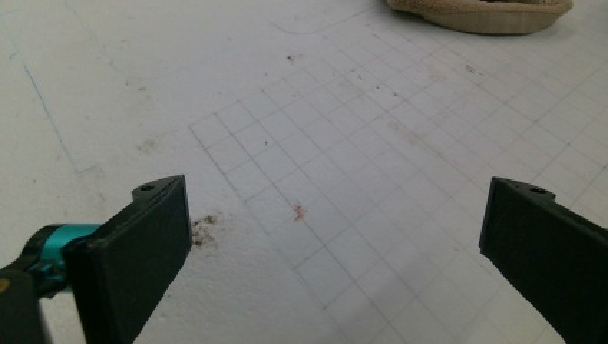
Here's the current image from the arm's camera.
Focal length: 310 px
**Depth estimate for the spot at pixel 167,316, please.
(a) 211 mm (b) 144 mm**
b

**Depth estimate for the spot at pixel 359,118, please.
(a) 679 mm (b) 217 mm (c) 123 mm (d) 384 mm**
b

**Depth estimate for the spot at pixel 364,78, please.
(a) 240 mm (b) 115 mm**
a

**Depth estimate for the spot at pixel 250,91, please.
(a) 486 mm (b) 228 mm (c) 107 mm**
b

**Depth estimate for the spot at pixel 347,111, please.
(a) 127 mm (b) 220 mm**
b

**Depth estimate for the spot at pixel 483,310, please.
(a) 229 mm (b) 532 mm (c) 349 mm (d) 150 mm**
d

